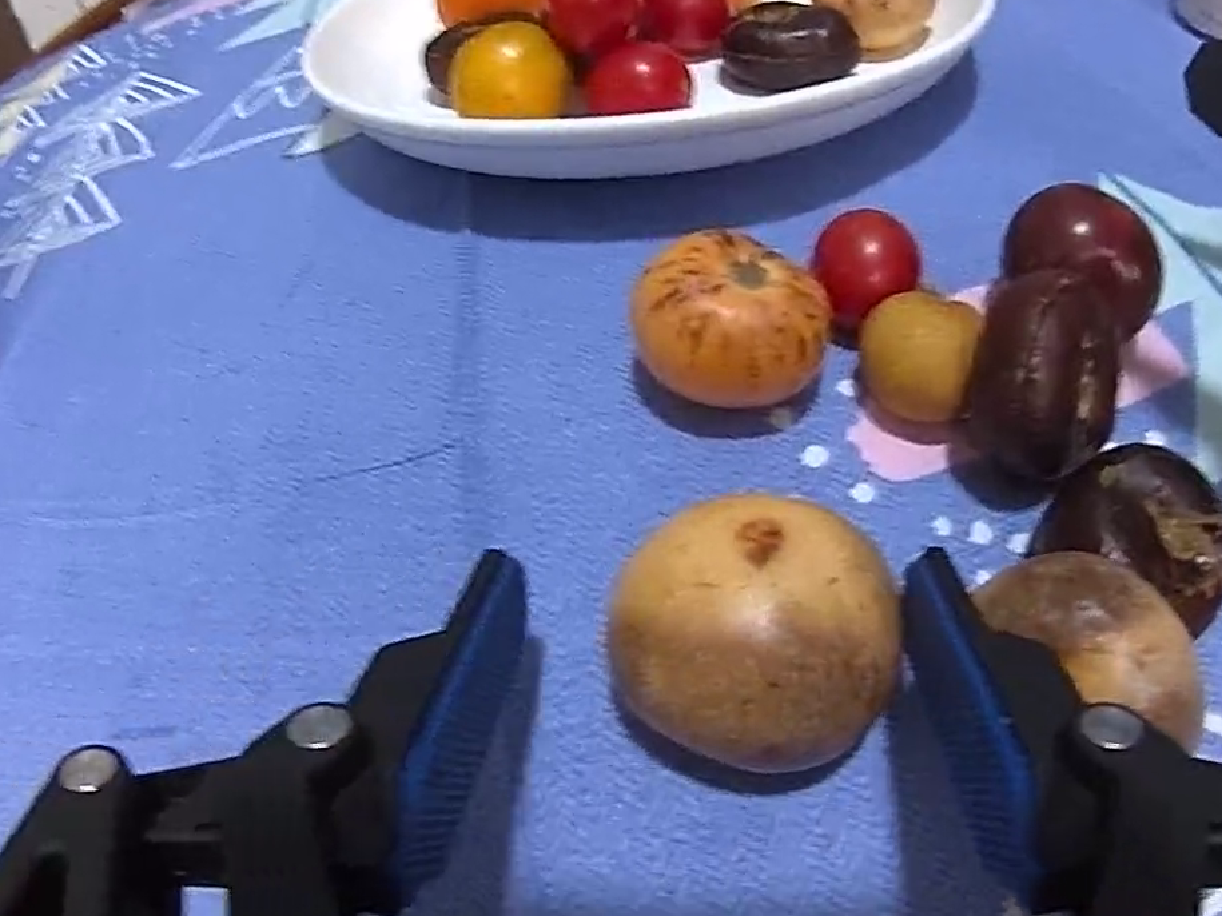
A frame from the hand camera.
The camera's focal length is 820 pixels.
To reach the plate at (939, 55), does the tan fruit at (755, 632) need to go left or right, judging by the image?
right
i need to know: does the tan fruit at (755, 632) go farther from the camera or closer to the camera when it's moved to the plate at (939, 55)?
farther
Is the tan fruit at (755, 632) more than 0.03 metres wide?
yes
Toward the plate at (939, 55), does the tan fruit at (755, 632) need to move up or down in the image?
up
